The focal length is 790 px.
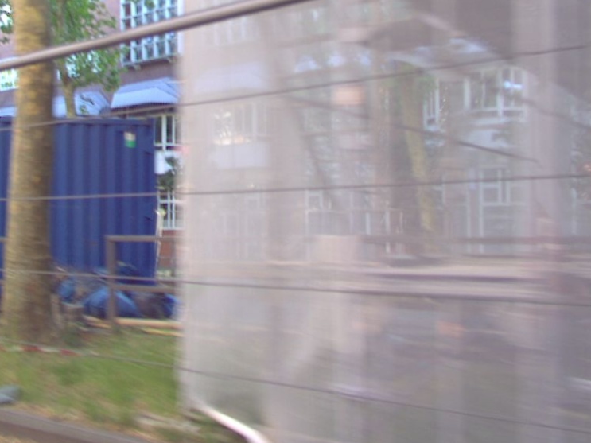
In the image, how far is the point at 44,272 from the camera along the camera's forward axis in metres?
7.82

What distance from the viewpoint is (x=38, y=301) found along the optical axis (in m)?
7.74

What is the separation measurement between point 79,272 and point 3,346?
1909 millimetres

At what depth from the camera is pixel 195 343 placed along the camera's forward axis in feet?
26.9

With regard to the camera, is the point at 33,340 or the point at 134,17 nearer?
the point at 134,17

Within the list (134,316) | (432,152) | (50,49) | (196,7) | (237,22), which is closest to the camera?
(196,7)

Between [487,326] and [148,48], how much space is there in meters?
1.76

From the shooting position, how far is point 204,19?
5.50 feet

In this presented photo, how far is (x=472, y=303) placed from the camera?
2979 mm

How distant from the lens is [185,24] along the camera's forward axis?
170 cm

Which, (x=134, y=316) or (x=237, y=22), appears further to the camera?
(x=134, y=316)

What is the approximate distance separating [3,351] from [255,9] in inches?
316

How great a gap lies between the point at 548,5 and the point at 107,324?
20.0 ft

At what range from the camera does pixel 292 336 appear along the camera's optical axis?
1185 cm

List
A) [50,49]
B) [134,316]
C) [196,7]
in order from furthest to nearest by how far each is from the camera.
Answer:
[134,316] → [50,49] → [196,7]

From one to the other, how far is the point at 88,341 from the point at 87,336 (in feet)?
0.84

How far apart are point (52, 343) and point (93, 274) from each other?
2.93 metres

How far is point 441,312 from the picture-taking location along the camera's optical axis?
3.05 metres

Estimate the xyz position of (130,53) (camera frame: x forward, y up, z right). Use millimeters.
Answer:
(1647, 346, -350)

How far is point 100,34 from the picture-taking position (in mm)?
1665

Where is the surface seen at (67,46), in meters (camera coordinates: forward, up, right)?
(1.88, 0.42, -0.56)

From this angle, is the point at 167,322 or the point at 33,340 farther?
the point at 167,322

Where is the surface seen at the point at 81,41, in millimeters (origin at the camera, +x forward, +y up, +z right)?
(1679, 381, -467)
